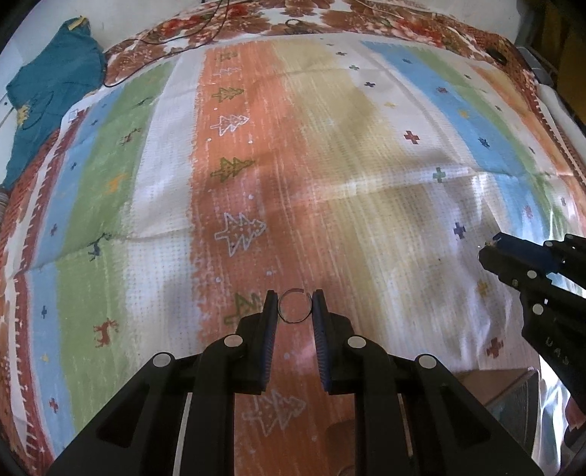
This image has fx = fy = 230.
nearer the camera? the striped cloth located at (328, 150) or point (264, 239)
point (264, 239)
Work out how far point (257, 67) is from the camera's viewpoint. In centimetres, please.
28.2
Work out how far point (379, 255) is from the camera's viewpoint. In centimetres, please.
16.8
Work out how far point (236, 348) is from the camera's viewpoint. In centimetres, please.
7.0
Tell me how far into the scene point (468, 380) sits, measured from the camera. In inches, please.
4.8
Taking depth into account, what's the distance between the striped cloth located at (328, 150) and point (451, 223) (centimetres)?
13.2
